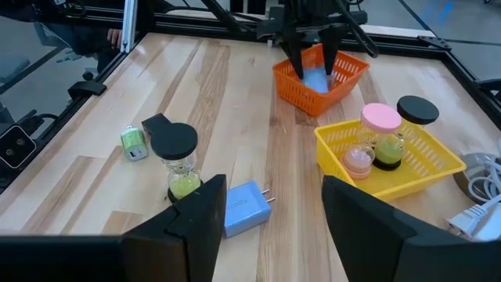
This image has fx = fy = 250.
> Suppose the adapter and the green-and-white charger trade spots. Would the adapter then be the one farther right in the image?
no
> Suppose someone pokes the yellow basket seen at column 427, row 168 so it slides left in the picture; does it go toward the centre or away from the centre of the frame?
toward the centre
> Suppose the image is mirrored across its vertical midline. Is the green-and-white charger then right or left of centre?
right
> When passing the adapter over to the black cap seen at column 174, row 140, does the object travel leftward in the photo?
yes
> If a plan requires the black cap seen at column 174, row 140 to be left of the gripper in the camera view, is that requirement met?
yes
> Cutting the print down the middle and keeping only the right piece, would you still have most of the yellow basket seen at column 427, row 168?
yes
